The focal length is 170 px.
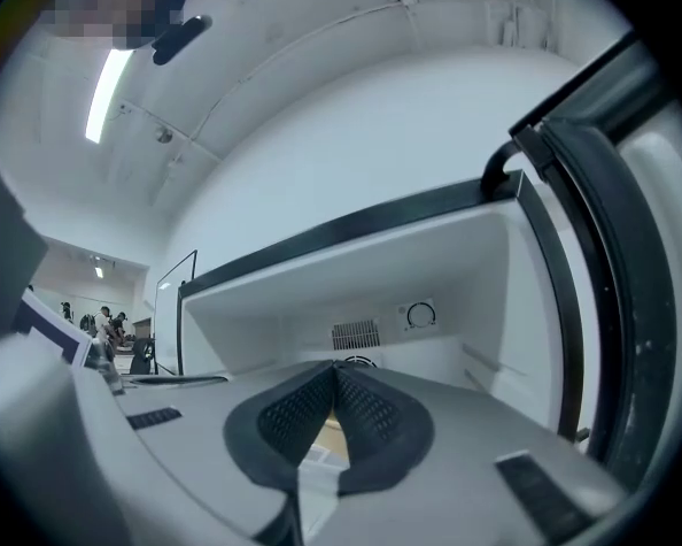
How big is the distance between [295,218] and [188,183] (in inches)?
92.13

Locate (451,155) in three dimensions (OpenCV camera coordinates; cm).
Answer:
(45.5, -47.7, 56.7)

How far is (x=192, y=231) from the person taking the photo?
149.1 centimetres

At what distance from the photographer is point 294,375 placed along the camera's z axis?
3.31 inches

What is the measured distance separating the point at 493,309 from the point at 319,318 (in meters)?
0.282

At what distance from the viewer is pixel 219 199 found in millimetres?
1323

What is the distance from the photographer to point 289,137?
41.72 inches

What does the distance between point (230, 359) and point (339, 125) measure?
1.221 metres

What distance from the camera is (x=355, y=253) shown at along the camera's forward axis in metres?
0.117

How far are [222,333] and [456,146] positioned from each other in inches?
38.65

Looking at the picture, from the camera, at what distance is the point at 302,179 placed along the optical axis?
87.9 cm

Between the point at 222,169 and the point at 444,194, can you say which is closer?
the point at 444,194

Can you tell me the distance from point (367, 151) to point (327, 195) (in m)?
0.300

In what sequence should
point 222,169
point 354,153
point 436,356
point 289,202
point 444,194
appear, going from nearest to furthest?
point 444,194
point 436,356
point 354,153
point 289,202
point 222,169

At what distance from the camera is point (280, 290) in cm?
16.7

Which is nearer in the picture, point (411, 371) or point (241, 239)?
point (411, 371)

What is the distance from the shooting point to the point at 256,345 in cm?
29.6

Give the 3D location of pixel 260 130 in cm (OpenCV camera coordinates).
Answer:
(-79.3, -143.9, 135.4)

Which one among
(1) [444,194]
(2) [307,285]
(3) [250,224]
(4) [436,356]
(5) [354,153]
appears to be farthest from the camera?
(3) [250,224]

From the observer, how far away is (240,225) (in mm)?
1042

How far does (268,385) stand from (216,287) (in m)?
0.142

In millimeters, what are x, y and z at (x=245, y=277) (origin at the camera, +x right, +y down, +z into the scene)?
(-88, 4, 147)

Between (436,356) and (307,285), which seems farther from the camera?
(436,356)
